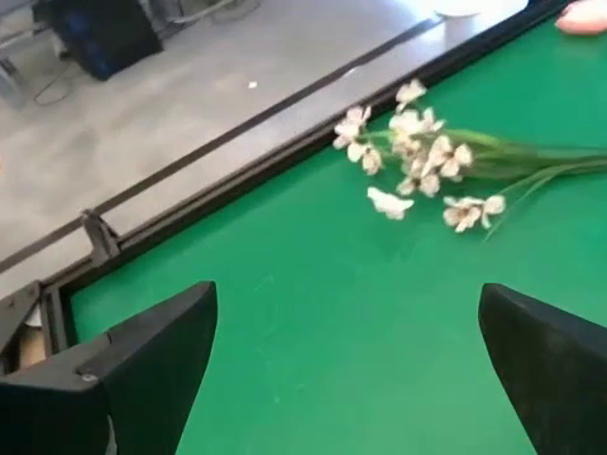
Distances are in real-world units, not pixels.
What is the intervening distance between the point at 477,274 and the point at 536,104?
0.21 metres

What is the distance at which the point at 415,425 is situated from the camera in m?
0.28

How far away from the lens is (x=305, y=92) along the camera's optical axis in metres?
2.00

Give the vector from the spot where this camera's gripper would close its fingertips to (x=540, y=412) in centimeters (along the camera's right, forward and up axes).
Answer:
(3.8, -2.9, -1.7)

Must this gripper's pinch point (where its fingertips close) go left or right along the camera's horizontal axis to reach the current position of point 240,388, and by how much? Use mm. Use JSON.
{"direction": "left", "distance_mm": 59}

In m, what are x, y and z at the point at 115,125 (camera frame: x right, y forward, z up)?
(-1.036, 2.238, 0.561)

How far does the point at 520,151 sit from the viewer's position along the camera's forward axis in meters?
0.35

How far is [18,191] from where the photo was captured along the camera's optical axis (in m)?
2.10

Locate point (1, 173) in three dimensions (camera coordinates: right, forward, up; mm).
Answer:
(-1682, 2241, 300)

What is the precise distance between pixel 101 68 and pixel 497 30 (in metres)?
2.71

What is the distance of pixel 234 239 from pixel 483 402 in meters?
0.26

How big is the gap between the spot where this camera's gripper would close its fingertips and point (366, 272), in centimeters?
25.2

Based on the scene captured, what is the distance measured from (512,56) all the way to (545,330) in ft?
1.61

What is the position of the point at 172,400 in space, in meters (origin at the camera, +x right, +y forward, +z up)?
(-0.029, 0.089, -0.038)

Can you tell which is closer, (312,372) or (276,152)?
(312,372)

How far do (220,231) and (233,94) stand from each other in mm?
1870

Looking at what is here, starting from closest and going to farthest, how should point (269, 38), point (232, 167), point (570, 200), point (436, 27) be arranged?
point (570, 200) → point (232, 167) → point (436, 27) → point (269, 38)

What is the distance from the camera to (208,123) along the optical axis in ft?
6.67

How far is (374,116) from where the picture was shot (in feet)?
1.52

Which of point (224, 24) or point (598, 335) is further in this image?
point (224, 24)

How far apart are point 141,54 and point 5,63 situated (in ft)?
3.71

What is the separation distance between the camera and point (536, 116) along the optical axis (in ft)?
1.34

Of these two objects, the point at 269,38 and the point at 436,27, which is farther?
the point at 269,38

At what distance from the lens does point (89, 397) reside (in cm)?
6.0

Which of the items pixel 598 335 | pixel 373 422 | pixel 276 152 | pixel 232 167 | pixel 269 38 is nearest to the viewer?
pixel 598 335

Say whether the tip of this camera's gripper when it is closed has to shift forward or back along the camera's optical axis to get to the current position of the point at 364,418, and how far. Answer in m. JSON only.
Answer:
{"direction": "forward", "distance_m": 0.182}

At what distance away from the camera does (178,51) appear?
8.490ft
